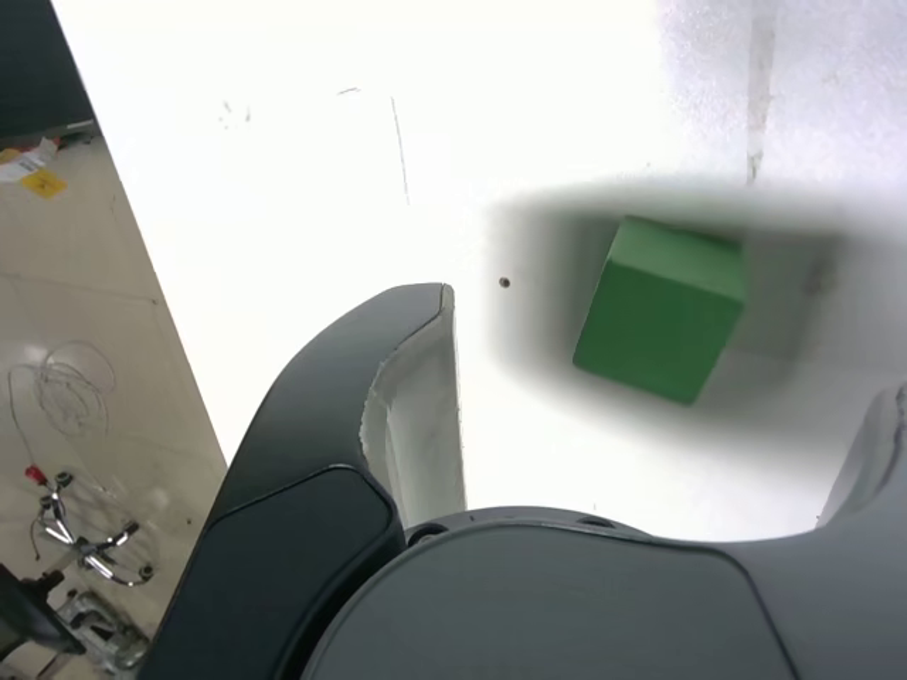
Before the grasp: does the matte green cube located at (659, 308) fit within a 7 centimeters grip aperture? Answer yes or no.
yes

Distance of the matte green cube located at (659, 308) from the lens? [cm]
Depth: 16.1 centimeters.

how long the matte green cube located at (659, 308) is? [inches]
around 2.2 inches

